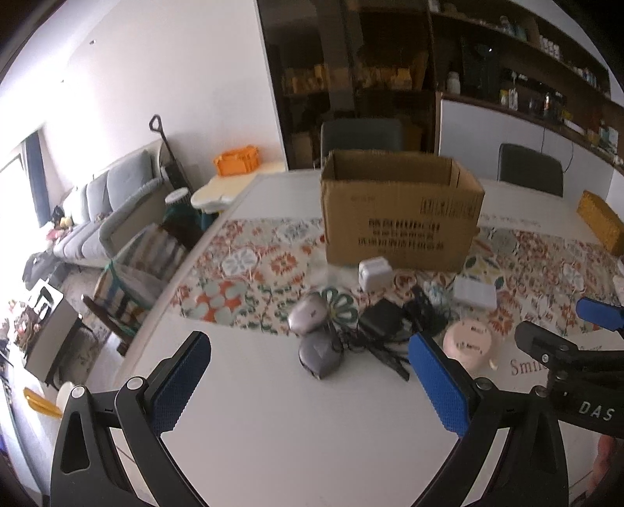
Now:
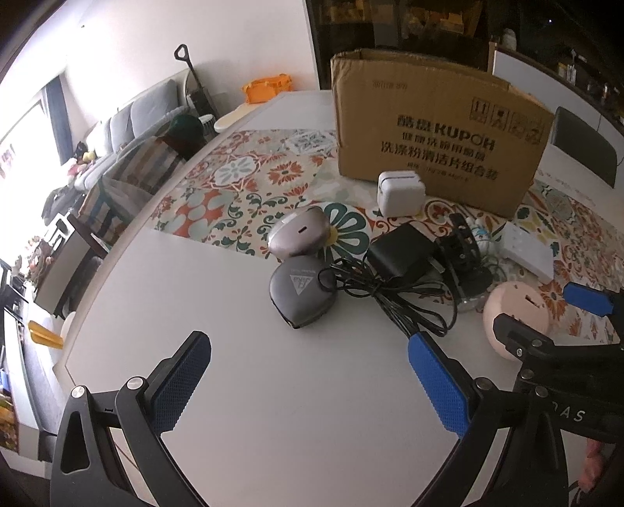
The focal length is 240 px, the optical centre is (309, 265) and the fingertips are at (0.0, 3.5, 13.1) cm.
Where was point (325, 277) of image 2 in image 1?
[336, 343]
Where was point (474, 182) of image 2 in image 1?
[427, 253]
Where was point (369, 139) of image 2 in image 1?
[349, 237]
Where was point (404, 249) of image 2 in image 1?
[383, 315]
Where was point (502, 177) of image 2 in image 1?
[448, 246]
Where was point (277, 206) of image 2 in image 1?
[285, 294]
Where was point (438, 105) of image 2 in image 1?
[397, 208]
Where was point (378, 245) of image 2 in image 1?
[365, 316]
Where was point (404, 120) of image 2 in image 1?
[373, 222]
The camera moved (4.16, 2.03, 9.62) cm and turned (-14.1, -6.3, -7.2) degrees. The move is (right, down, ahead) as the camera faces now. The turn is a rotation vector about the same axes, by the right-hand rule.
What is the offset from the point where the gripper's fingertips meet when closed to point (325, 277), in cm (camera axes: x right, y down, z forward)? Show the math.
In image 1: (336, 343)
Lens distortion: small
Without the rotation = (336, 343) rotated by (14.1, 6.3, 7.2) degrees = (355, 286)
Disparity in x = 355 − 325 = 30 px
Pixels from centre = 355 − 309 = 46 px
Depth = (focal length × move right − pixels from centre × move ahead) ÷ disparity = (240 × 4.16 − 46 × 9.62) ÷ 30 = (998.4 − 442.52) ÷ 30 = 555.88 ÷ 30 = 18.5 cm
Right of the camera = (x − centre x) × depth ÷ focal length = (325 − 309) × 18.5 ÷ 240 = 1.2 cm
Down from the camera = (y − centre y) × depth ÷ focal length = (277 − 265) × 18.5 ÷ 240 = 0.9 cm
From the fingertips = (right, down, depth) − fingertips = (1.2, 0.9, 18.5) − (0.0, 3.5, 13.1) = (1.2, -2.6, 5.4) cm
If I closed now, would that point be between the fingertips? no
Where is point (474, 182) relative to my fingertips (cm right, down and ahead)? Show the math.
In image 1: (427, 253)
Lens distortion: too large to triangulate
Depth by eye ≈ 19.8 cm
Right of the camera ≈ 17.3 cm
Down from the camera ≈ -8.7 cm
From the fingertips = (right, down, depth) − fingertips = (17.3, -8.7, 19.8) − (0.0, 3.5, 13.1) = (17.3, -12.2, 6.7) cm
If I closed now, would that point be between the fingertips? no
